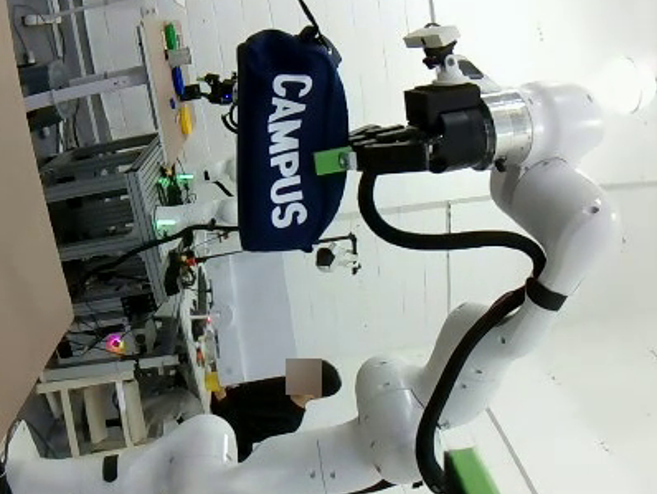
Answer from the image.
true distance point (203, 45) to point (314, 12): 2.6 feet.
point (152, 251) distance from lens: 8.1 feet.
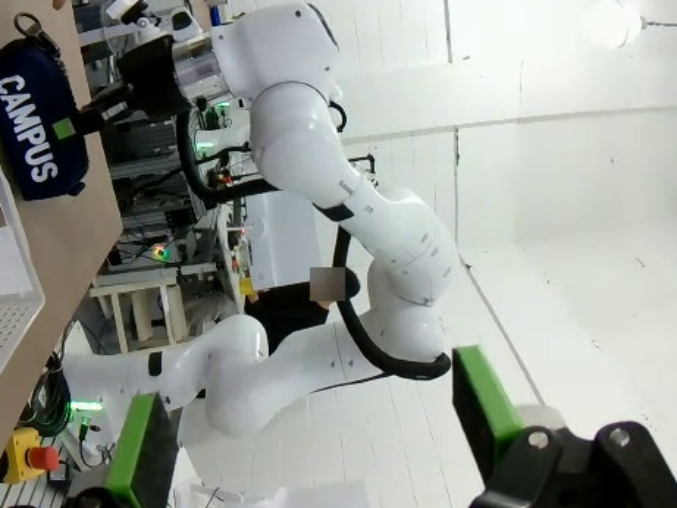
true distance point (378, 491) to point (260, 397): 7.8 feet.
point (260, 397) distance from lens: 2.7 feet.
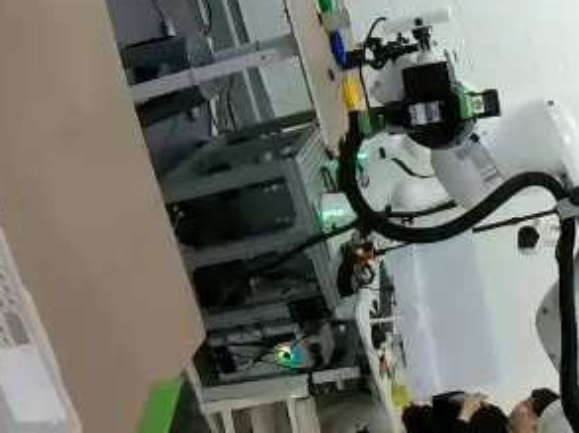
true distance point (350, 348) to point (137, 161): 6.5 feet.
point (257, 22) distance from lens: 14.4 feet.
